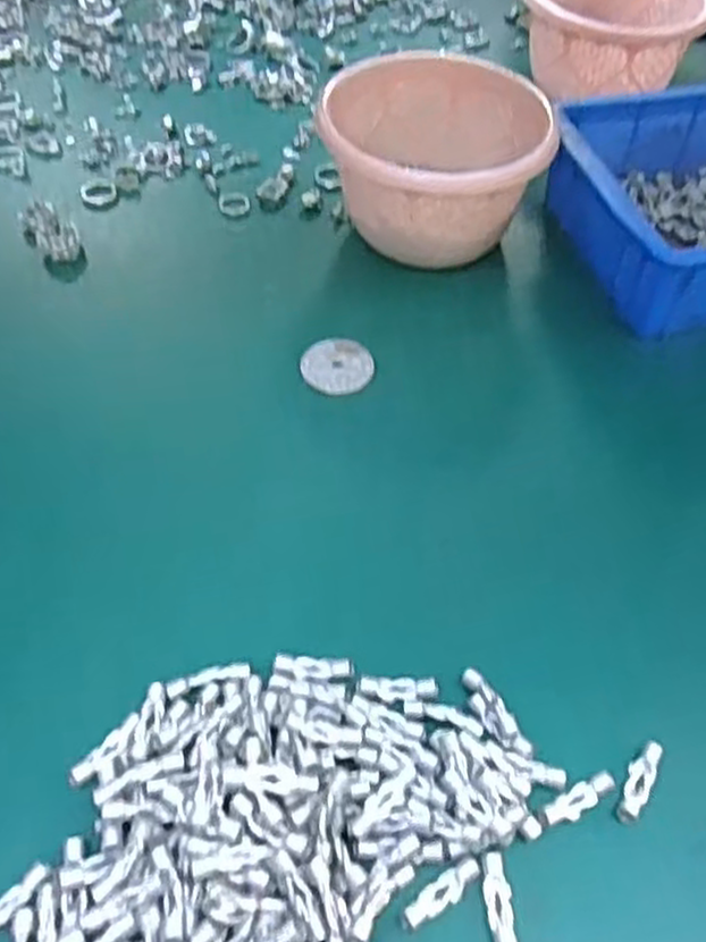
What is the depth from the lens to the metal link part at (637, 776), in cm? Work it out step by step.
Edge pixels: (650, 741), (628, 822)
Actual span across the line of sight ≈ 3.6 cm
Span in pixels = √((650 − 628)² + (822 − 741)²) = 84 px
Focal length ≈ 840 px
Distance = focal length × actual span ÷ span in pixels = 840 × 3.6 ÷ 84 = 36.0 cm
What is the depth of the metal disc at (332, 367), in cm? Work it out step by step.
Edge pixels: (298, 367), (375, 367)
Actual span across the line of sight ≈ 4.6 cm
Span in pixels = 375 − 298 = 77 px
Distance = focal length × actual span ÷ span in pixels = 840 × 4.6 ÷ 77 = 50.2 cm
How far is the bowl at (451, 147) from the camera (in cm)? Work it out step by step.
Edge pixels: (317, 132), (559, 132)
Actual span across the line of sight ≈ 15.8 cm
Span in pixels = 559 − 317 = 242 px
Distance = focal length × actual span ÷ span in pixels = 840 × 15.8 ÷ 242 = 54.8 cm
